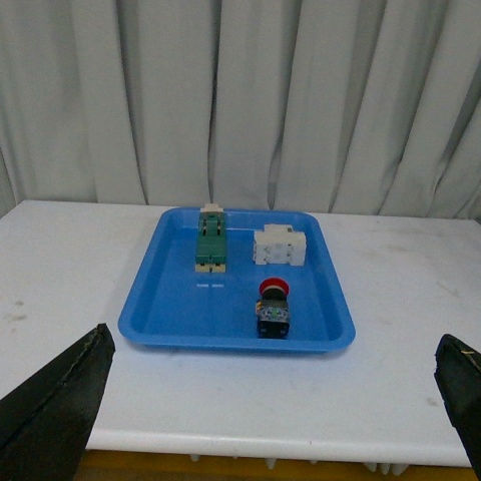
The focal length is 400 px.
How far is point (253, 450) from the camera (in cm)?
36.2
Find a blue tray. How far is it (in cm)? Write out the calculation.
Position in the image: (162, 311)
Edges: (136, 276), (338, 284)
Size in pixels = √((338 - 136)² + (284 - 276)²) = 202 px
Real size ≈ 26.2 cm
Depth = focal length · real size / size in pixels = 400 · 26.2 / 202 = 51.9 cm
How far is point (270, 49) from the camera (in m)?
0.586
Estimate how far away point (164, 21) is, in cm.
56.9
